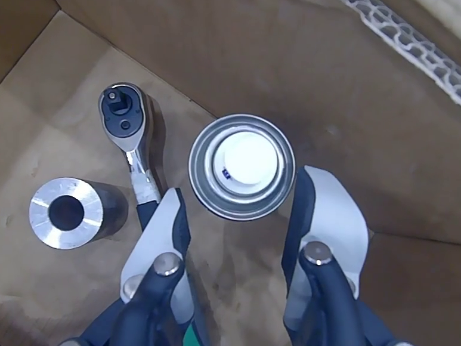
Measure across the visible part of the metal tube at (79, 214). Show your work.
Actual size ≈ 3.8 cm
Edges: (66, 177), (89, 242)
Size in pixels = √((89 − 66)² + (242 − 177)²) = 69 px
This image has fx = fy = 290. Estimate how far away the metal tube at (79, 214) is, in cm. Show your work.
Depth = focal length × actual size ÷ size in pixels = 290 × 3.8 ÷ 69 = 16.0 cm
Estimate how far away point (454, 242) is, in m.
0.15
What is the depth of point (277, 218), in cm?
21.7
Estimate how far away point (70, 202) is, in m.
0.16
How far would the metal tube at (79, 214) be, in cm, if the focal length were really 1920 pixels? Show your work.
Depth = focal length × actual size ÷ size in pixels = 1920 × 3.8 ÷ 69 = 105.7 cm
